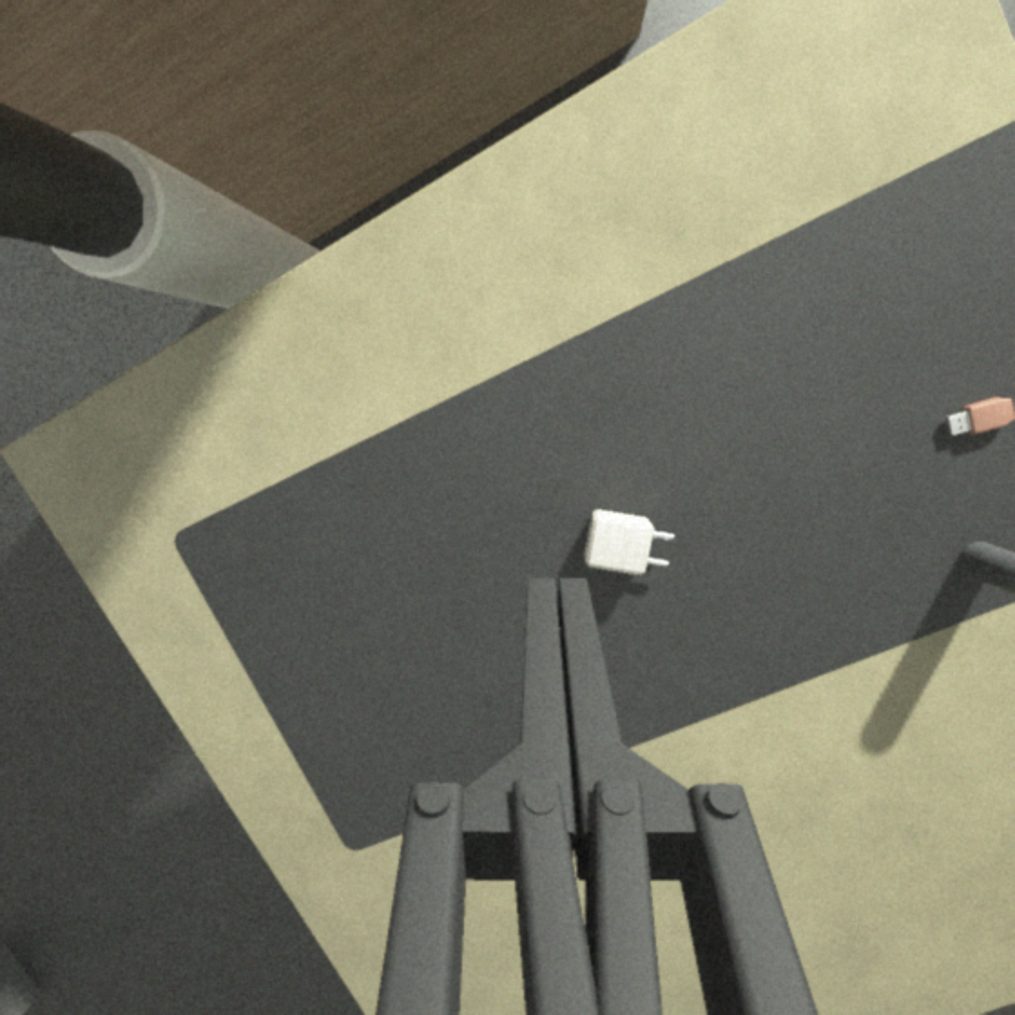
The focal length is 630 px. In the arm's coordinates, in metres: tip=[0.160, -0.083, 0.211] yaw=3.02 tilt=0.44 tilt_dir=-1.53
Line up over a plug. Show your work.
Plug: pixel (622, 542)
Going straight down, the gripper lands at: (557, 454)
Gap right in the image ≈ 0.044 m
Gap up in the image ≈ -0.055 m
Image right, in the arm's axes = (cos(yaw), sin(yaw)) = (cos(3.02), sin(3.02)) = (-0.993, 0.121)
Image up, in the arm's axes = (-sin(yaw), cos(yaw)) = (-0.121, -0.993)
Move = gap right × image right + gap up × image up = 0.044 × (-0.993, 0.121) + (-0.055) × (-0.121, -0.993) = (-0.037, 0.060) m
Target = tip + move = (0.160, -0.083) + (-0.037, 0.060) = (0.123, -0.023) m
Distance to move = √((-0.037)² + 0.060²) = 0.070 m
Lined up to begin with (within 0.02 m)? 0.070 ≥ 0.02, so no
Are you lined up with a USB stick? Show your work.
USB stick: pixel (981, 417)
Going straight down, the gripper lands at: (557, 454)
Gap right in the image ≈ 0.267 m
Gap up in the image ≈ 0.029 m
Image right, in the arm's axes = (cos(yaw), sin(yaw)) = (cos(3.02), sin(3.02)) = (-0.993, 0.121)
Image up, in the arm's axes = (-sin(yaw), cos(yaw)) = (-0.121, -0.993)
Move = gap right × image right + gap up × image up = 0.267 × (-0.993, 0.121) + 0.029 × (-0.121, -0.993) = (-0.269, 0.004) m
Target = tip + move = (0.160, -0.083) + (-0.269, 0.004) = (-0.109, -0.079) m
Distance to move = √((-0.269)² + 0.004²) = 0.269 m
Lined up (within 0.02 m)? 0.269 ≥ 0.02, so no
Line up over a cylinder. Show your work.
Cylinder: pixel (990, 564)
Going straight down, the gripper lands at: (557, 454)
Gap right in the image ≈ 0.273 m
Gap up in the image ≈ -0.062 m
Image right, in the arm's axes = (cos(yaw), sin(yaw)) = (cos(3.02), sin(3.02)) = (-0.993, 0.121)
Image up, in the arm's axes = (-sin(yaw), cos(yaw)) = (-0.121, -0.993)
Move = gap right × image right + gap up × image up = 0.273 × (-0.993, 0.121) + (-0.062) × (-0.121, -0.993) = (-0.264, 0.095) m
Target = tip + move = (0.160, -0.083) + (-0.264, 0.095) = (-0.104, 0.012) m
Distance to move = √((-0.264)² + 0.095²) = 0.281 m
Lined up to begin with (within 0.02 m)? 0.281 ≥ 0.02, so no
